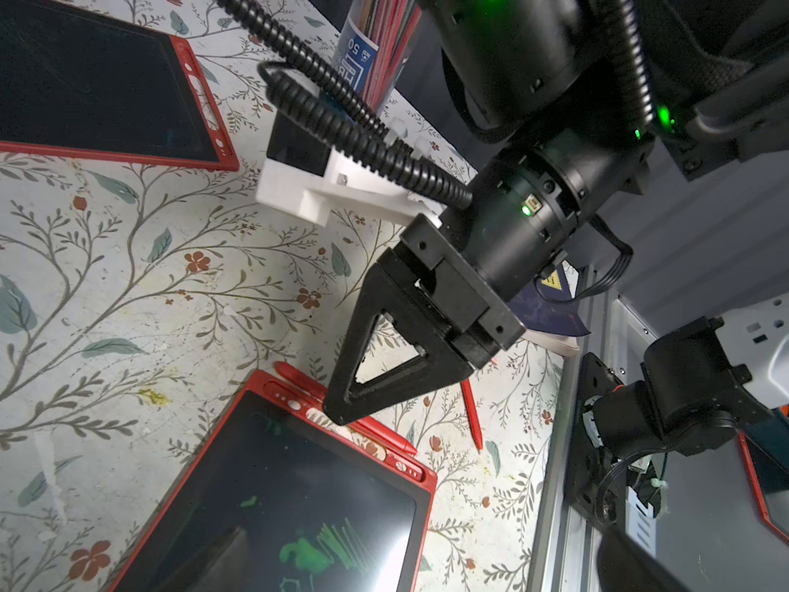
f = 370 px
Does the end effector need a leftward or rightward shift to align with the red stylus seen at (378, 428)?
left
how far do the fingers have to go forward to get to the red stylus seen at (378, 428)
144 mm
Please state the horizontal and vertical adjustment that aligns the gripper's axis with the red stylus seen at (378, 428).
29 mm left, then 87 mm down
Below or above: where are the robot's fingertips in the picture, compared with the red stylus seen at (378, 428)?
below
